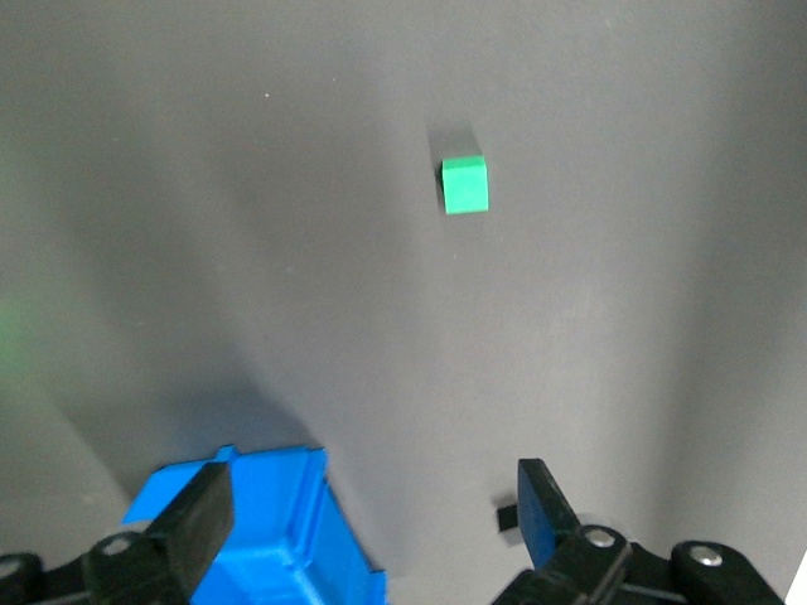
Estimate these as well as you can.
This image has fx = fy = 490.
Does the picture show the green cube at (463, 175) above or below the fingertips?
Above
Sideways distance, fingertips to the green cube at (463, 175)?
5.4cm to the right
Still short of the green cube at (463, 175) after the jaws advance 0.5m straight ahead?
No
